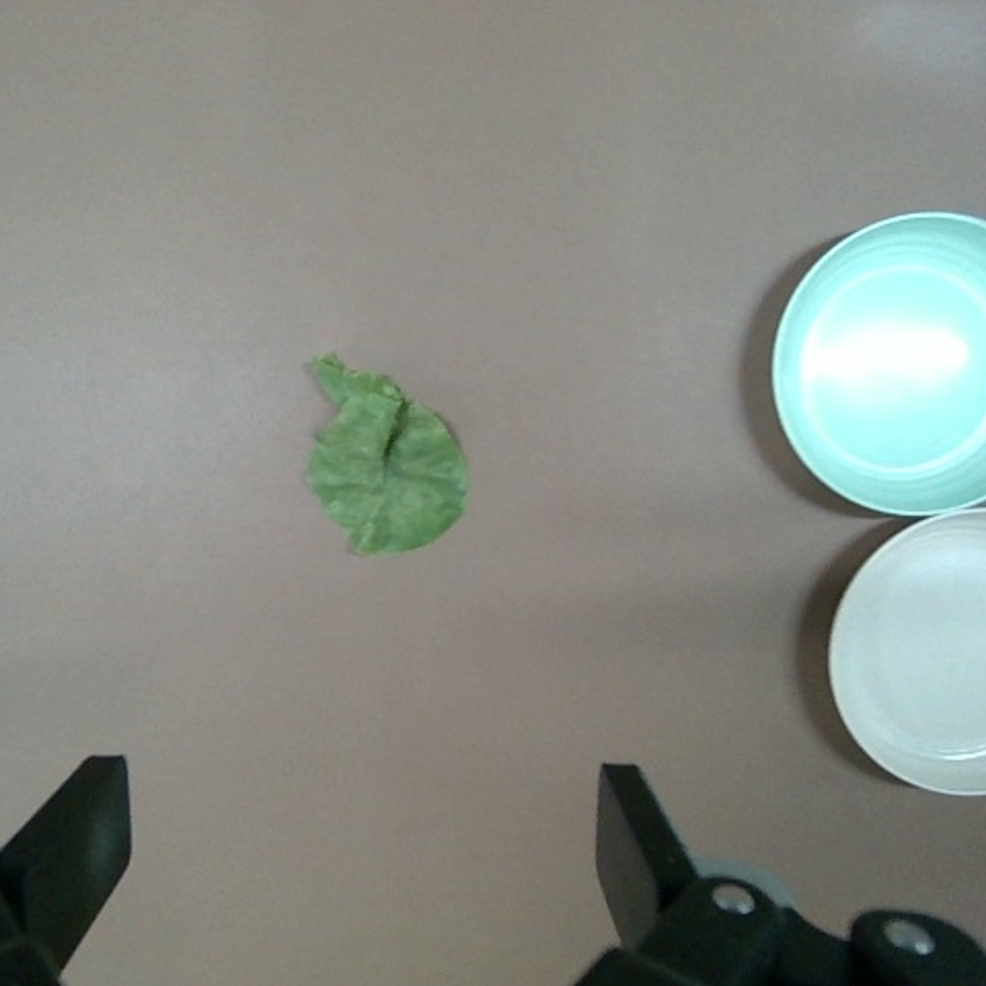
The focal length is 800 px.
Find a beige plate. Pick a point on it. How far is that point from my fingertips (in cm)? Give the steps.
Where the fingertips would meet: at (365, 802), depth ≈ 16.4 cm
Beige plate: at (954, 648), depth ≈ 55.3 cm
Ahead = object depth - fingertip depth = 55.3 - 16.4 = 38.9 cm
Right of the fingertips ≈ 38.8 cm
Down from the fingertips ≈ 4.0 cm
Straight-line distance = sqrt(ahead^2 + right^2 + down^2) = sqrt(38.9^2 + 38.8^2 + 4.0^2) = 55.1 cm
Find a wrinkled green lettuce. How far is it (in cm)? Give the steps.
Position in the image: (391, 463)
Edges: (383, 552), (392, 382)
Size in pixels = sqrt((392 - 383)^2 + (552 - 382)^2) = 170 px
Actual size ≈ 11.8 cm
Depth = focal length * actual size / size in pixels = 800 * 11.8 / 170 = 55.5 cm
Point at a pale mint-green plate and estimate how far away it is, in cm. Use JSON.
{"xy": [923, 360], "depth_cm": 53.9}
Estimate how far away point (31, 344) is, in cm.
55.4
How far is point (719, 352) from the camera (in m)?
0.55
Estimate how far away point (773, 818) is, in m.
0.57
